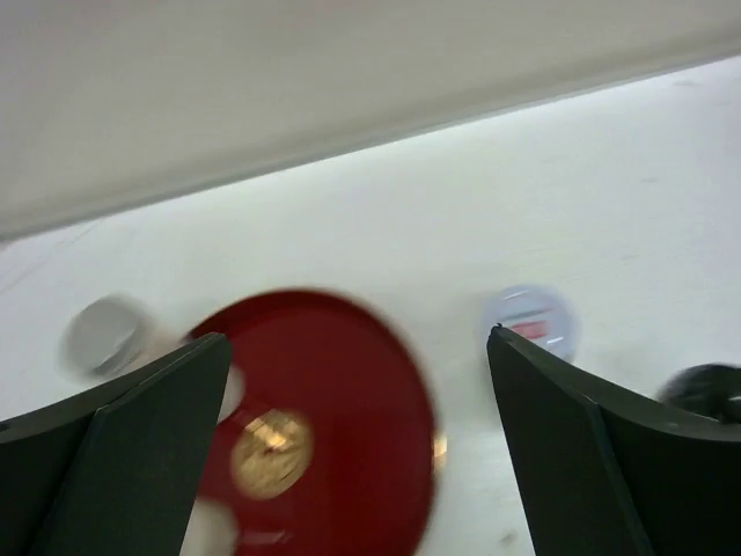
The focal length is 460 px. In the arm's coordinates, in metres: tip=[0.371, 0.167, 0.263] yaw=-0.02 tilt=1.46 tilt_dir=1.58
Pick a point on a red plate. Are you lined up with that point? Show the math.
Red plate: pixel (349, 383)
Where the gripper would land if lowered vertically: (461, 478)
Gap right in the picture ≈ -0.089 m
Gap up in the picture ≈ 0.083 m
Picture right, in the arm's axes = (cos(yaw), sin(yaw)) = (cos(-0.02), sin(-0.02)) = (1.000, -0.020)
Picture up, in the arm's axes = (-sin(yaw), cos(yaw)) = (0.020, 1.000)
Move = gap right * picture right + gap up * picture up = -0.089 * (1.000, -0.020) + 0.083 * (0.020, 1.000) = (-0.087, 0.085) m
Target = tip + move = (0.371, 0.167) + (-0.087, 0.085) = (0.284, 0.252) m
Distance to move = sqrt((-0.087)^2 + 0.085^2) = 0.122 m
Lined up (within 0.02 m)? 0.122 >= 0.02, so no
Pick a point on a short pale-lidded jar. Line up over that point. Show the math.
Short pale-lidded jar: pixel (532, 321)
Where the gripper would land if lowered vertically: (461, 478)
Gap right in the picture ≈ 0.068 m
Gap up in the picture ≈ 0.072 m
Picture right, in the arm's axes = (cos(yaw), sin(yaw)) = (cos(-0.02), sin(-0.02)) = (1.000, -0.020)
Picture up, in the arm's axes = (-sin(yaw), cos(yaw)) = (0.020, 1.000)
Move = gap right * picture right + gap up * picture up = 0.068 * (1.000, -0.020) + 0.072 * (0.020, 1.000) = (0.069, 0.071) m
Target = tip + move = (0.371, 0.167) + (0.069, 0.071) = (0.440, 0.238) m
Distance to move = sqrt(0.069^2 + 0.071^2) = 0.099 m
Lined up before moving (within 0.02 m)? 0.099 >= 0.02, so no
